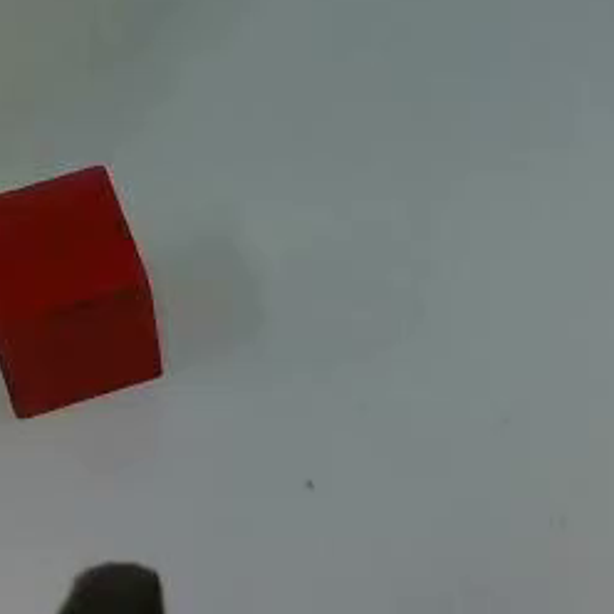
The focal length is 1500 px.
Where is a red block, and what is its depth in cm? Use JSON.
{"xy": [63, 290], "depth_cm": 43.8}
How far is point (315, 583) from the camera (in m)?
0.431
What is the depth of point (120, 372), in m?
0.467
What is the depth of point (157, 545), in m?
0.441
